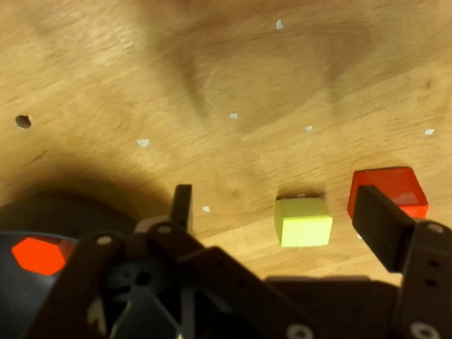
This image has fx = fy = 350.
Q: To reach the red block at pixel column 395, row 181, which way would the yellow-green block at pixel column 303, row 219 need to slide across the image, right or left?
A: Right
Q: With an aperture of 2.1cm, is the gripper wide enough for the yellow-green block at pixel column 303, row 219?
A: No
